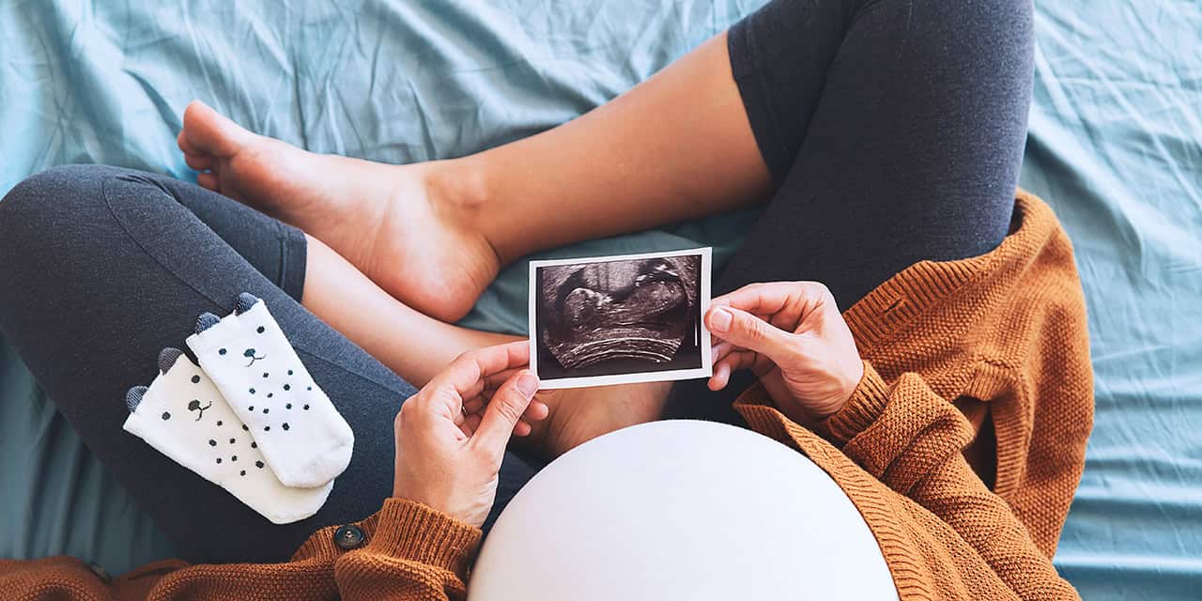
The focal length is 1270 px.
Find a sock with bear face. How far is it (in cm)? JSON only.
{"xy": [213, 440], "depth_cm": 71.9}
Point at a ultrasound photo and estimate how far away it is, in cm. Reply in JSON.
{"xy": [619, 317], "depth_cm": 72.5}
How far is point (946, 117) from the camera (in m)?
0.760
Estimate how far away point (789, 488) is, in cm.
58.5
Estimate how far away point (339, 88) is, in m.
0.938
